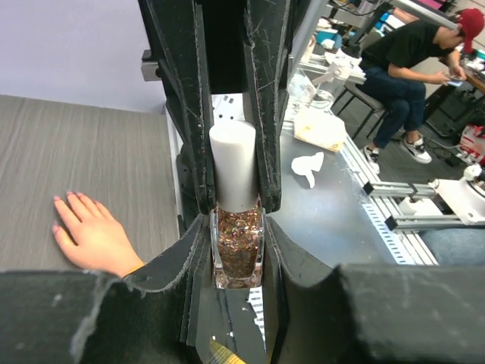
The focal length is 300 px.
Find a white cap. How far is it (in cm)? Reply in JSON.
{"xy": [233, 138], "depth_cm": 9.5}
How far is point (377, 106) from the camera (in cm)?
245.3
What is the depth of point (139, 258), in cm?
43.8
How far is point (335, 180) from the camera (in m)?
0.783
